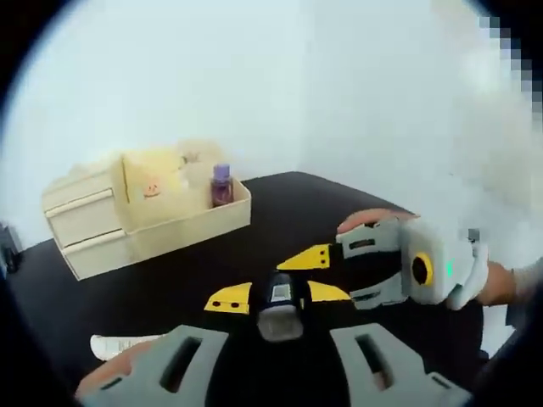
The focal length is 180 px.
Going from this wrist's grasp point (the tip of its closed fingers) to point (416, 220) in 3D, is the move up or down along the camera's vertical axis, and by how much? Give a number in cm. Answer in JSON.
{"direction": "up", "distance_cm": 3.8}

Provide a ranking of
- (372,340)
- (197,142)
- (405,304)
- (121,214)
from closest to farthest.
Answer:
(372,340) < (405,304) < (121,214) < (197,142)

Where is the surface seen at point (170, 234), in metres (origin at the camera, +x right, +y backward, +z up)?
(-0.153, -0.232, -0.045)

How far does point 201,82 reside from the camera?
1.127ft

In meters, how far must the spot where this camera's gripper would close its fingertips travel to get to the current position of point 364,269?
0.09

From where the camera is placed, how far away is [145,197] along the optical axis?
26.3 centimetres

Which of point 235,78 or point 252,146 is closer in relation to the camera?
point 235,78

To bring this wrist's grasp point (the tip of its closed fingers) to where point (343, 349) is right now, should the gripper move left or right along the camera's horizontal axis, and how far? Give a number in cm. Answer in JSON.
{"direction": "right", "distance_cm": 2.6}

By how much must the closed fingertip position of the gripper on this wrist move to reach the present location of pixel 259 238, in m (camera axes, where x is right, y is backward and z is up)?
(-0.023, -0.171, -0.007)

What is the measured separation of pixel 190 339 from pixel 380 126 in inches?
23.03

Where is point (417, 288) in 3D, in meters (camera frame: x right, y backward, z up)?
(0.112, -0.095, -0.066)

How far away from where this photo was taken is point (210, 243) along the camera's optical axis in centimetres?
27.3

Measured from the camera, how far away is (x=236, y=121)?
1.509 feet

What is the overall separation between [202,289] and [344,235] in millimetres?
173

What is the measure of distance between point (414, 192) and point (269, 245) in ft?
1.45

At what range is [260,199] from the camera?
1.446 feet

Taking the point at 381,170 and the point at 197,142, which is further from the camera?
the point at 381,170

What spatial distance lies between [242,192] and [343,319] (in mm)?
281

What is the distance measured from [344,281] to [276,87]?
57.0 cm

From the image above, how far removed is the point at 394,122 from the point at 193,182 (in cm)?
54.3

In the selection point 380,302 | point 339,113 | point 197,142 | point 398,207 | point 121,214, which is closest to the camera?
point 380,302

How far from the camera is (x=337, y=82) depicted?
1.544 feet

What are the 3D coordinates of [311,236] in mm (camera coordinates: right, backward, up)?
(66, -307, -57)

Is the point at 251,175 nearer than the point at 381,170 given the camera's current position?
No

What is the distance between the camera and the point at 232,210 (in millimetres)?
292

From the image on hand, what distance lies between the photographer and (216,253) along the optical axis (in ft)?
0.82

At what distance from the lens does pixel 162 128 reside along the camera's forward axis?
1.084 ft
